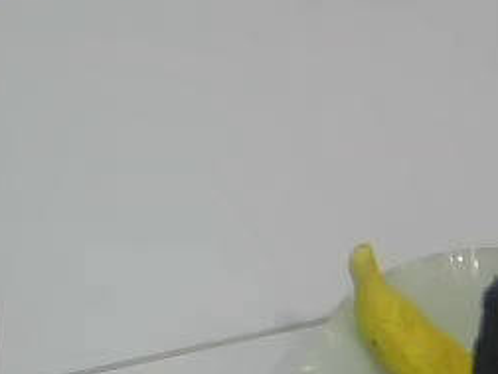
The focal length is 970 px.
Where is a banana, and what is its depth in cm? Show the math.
Position in the image: (419, 355)
Edges: (385, 370), (434, 323)
Apparent span = √((434 − 385)² + (370 − 323)²) = 68 px
True span ≈ 3.8 cm
Depth = focal length × true span ÷ apparent span = 970 × 3.8 ÷ 68 = 54.2 cm
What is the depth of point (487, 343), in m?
0.113
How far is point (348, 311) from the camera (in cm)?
57.3
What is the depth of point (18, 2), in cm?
113.4
